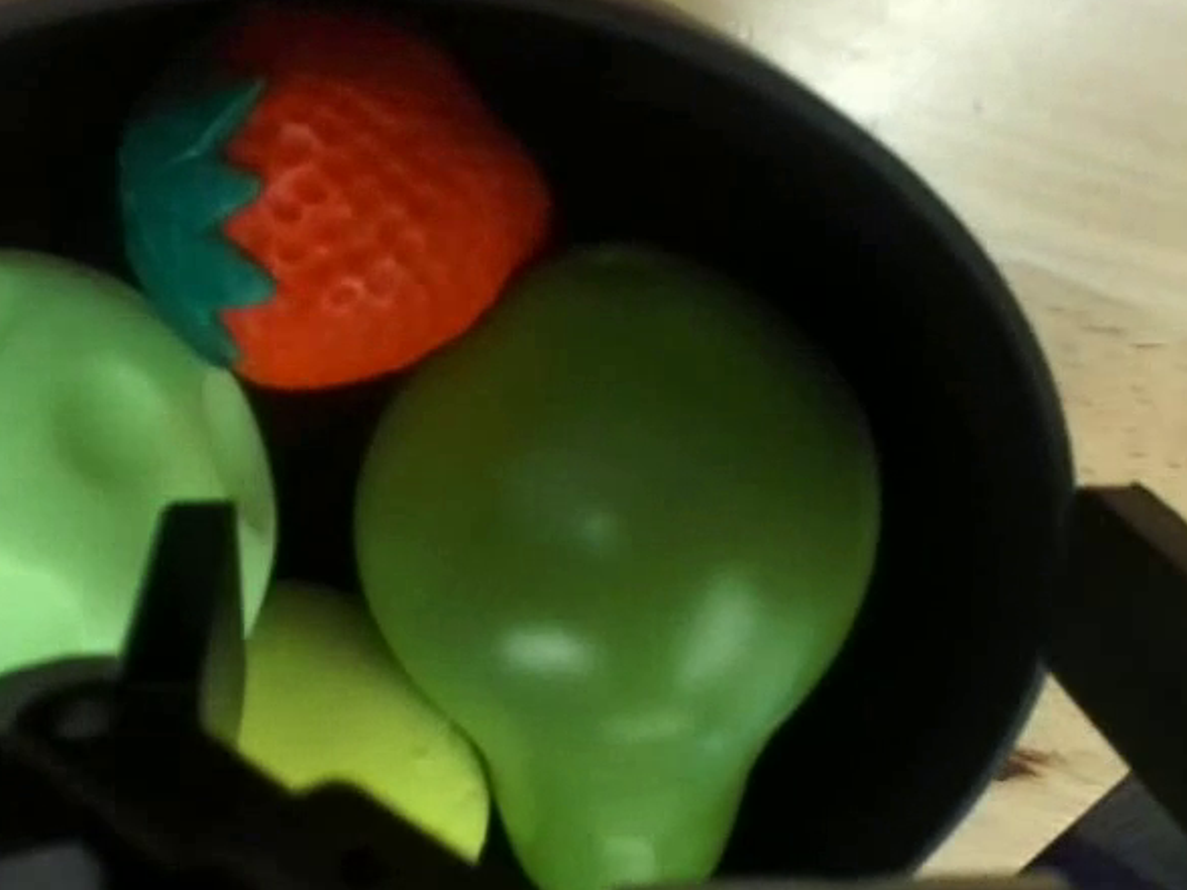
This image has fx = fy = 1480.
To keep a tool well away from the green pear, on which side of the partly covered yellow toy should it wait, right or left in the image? left
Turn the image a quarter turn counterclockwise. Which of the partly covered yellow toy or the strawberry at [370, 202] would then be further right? the partly covered yellow toy
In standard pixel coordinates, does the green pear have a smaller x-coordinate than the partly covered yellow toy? no
